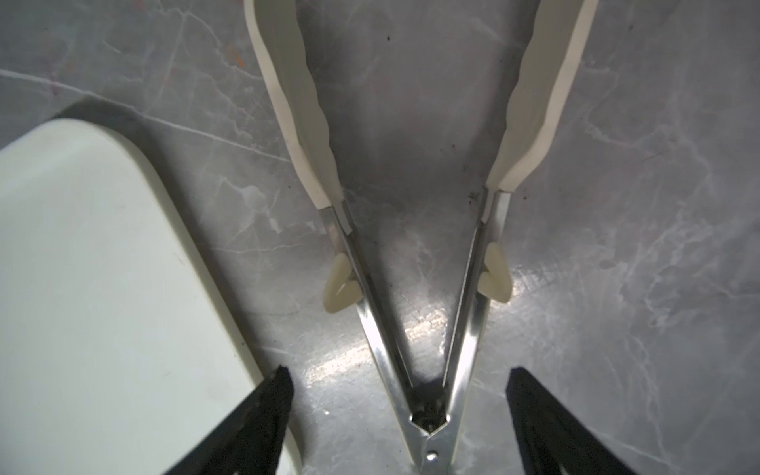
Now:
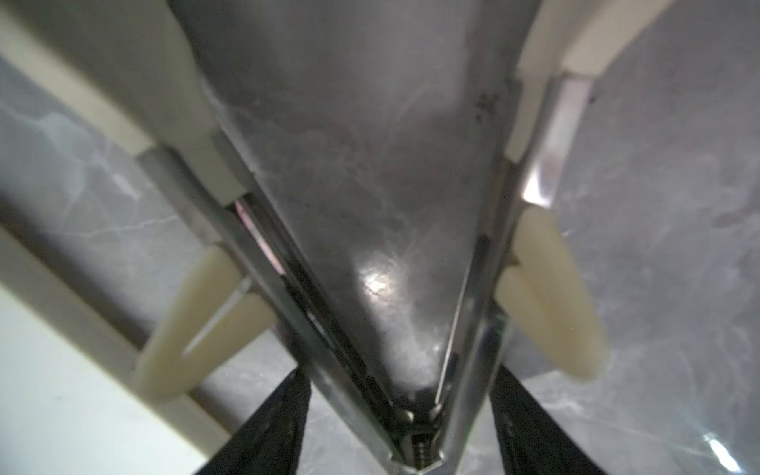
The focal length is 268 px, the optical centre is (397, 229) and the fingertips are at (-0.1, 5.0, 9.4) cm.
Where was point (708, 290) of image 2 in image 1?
[609, 308]
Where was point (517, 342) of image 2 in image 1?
[495, 342]
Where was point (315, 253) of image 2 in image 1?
[375, 271]
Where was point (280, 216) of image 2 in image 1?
[361, 247]
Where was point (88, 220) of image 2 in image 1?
[244, 243]
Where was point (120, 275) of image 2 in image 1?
[249, 279]
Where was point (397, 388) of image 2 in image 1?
[415, 378]
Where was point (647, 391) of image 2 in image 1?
[589, 388]
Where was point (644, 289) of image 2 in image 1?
[571, 306]
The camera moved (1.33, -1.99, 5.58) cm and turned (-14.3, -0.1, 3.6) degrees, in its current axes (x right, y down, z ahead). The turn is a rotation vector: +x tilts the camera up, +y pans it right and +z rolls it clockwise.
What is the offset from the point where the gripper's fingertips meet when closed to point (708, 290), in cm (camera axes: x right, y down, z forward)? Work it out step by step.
In image 1: (609, 308)
Lens distortion: small
With the camera's turn undone = (609, 308) rotated by (14.3, 0.1, -3.6) degrees = (605, 226)
Parallax in x = 605 - 708 = -103 px
Pixels from centre = 605 - 397 = 208 px
Depth = (focal length · move right - pixels from centre · move ahead) / parallax = (268 · 1.33 - 208 · 5.58) / (-103) = (356.44 - 1160.64) / (-103) = -804.2 / (-103) = 7.8 cm
Right of the camera = (x - centre x) · depth / focal length = (708 - 397) · 7.8 / 268 = 9.1 cm
Down from the camera = (y - centre y) · depth / focal length = (290 - 229) · 7.8 / 268 = 1.8 cm
From the fingertips = (right, down, depth) - fingertips = (9.1, 1.8, 7.8) - (-0.1, 5.0, 9.4) = (9.2, -3.2, -1.6) cm
Between the fingers? no
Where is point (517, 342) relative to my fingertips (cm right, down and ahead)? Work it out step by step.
In image 1: (495, 342)
Lens distortion: small
With the camera's turn undone = (495, 342) rotated by (14.3, 0.1, -3.6) degrees = (494, 264)
Parallax in y = 264 - 342 = -78 px
Pixels from centre = 264 - 229 = 35 px
Depth = (focal length · move down - pixels from centre · move ahead) / parallax = (268 · (-1.99) - 35 · 5.58) / (-78) = (-533.32 - 195.3) / (-78) = -728.62 / (-78) = 9.3 cm
Right of the camera ≈ 4.1 cm
Down from the camera ≈ 3.7 cm
From the fingertips = (right, down, depth) - fingertips = (4.1, 3.7, 9.3) - (-0.1, 5.0, 9.4) = (4.2, -1.3, -0.1) cm
Between the fingers? maybe
